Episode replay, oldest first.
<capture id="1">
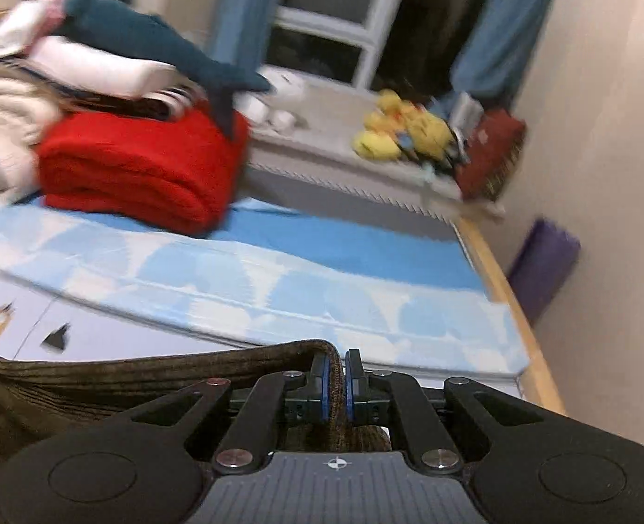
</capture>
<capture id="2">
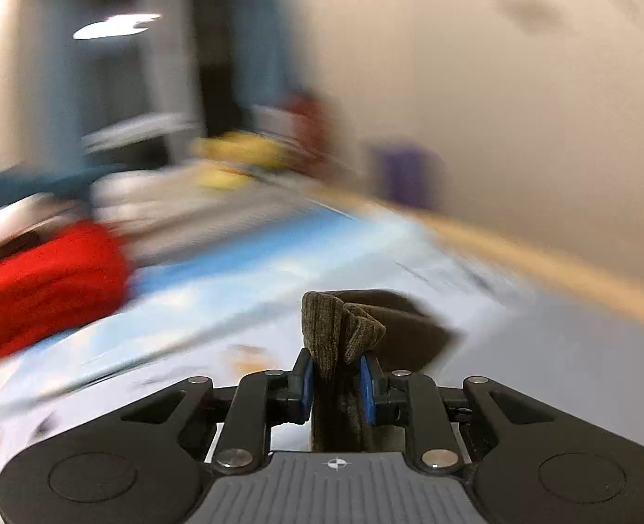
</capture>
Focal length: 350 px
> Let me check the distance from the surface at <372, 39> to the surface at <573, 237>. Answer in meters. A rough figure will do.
1.1 m.
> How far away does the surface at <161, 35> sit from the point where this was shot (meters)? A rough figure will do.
1.8 m.
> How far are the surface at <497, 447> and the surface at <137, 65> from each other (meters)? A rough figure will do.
2.5 m.
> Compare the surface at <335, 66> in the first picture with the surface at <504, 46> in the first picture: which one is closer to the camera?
The surface at <504, 46> in the first picture.
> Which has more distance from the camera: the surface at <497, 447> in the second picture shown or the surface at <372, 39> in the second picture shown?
The surface at <372, 39> in the second picture shown.
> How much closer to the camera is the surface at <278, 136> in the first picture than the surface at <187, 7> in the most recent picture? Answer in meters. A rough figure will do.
0.5 m.
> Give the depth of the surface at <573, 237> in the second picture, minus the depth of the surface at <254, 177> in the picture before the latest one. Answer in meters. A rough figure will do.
-0.3 m.
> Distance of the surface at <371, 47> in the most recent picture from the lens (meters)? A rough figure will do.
1.3 m.
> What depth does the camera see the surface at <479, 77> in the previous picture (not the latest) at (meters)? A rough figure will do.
1.4 m.
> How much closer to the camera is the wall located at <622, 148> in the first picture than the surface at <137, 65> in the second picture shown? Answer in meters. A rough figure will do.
1.0 m.
